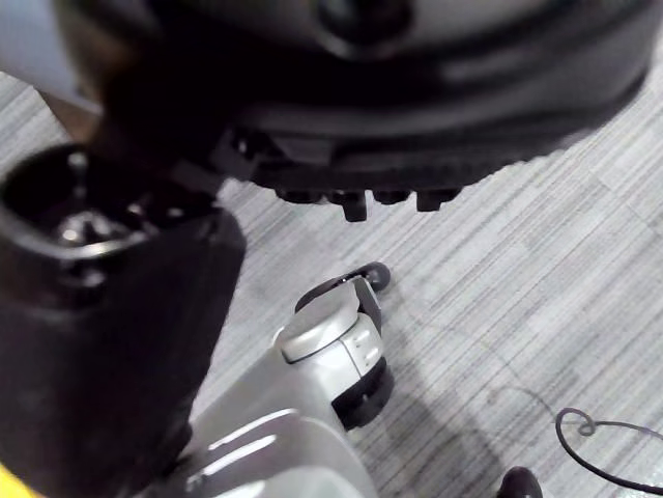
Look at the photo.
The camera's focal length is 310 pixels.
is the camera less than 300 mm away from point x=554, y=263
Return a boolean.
False

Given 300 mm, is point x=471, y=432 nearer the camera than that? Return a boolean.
False

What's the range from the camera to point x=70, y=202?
41 mm

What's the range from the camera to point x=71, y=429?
41 mm

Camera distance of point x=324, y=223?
628 mm

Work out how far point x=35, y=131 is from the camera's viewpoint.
717 mm

